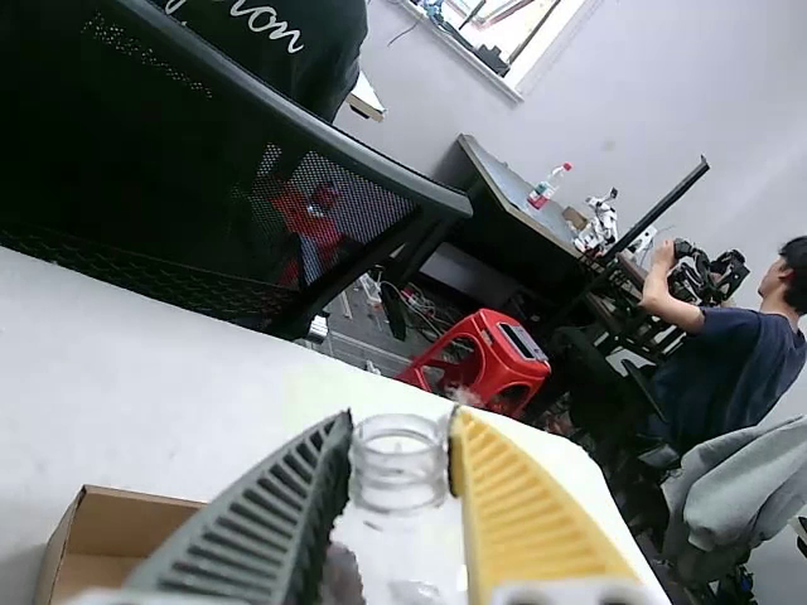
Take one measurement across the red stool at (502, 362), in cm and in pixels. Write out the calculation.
Physical size ≈ 37.4 cm
Edge pixels: (434, 342), (545, 376)
Size in pixels = √((545 − 434)² + (376 − 342)²) = 116 px
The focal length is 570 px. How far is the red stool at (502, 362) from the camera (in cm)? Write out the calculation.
Distance from the camera = focal length × physical size ÷ size in pixels = 570 × 37.4 ÷ 116 = 183.8 cm
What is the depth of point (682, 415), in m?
1.600
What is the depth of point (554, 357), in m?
1.947
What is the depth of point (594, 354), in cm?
186.1
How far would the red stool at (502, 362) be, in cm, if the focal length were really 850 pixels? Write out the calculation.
Distance from the camera = focal length × physical size ÷ size in pixels = 850 × 37.4 ÷ 116 = 274.1 cm
